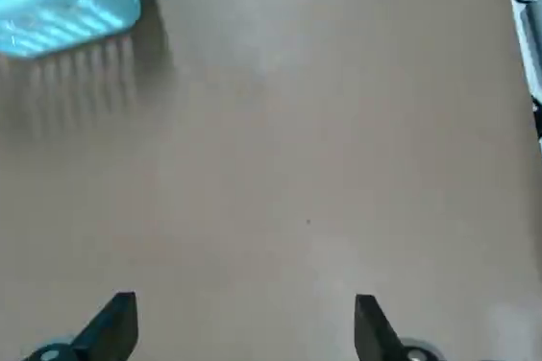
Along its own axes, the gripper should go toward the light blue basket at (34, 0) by 15.9 cm to the left and 16.2 cm up.
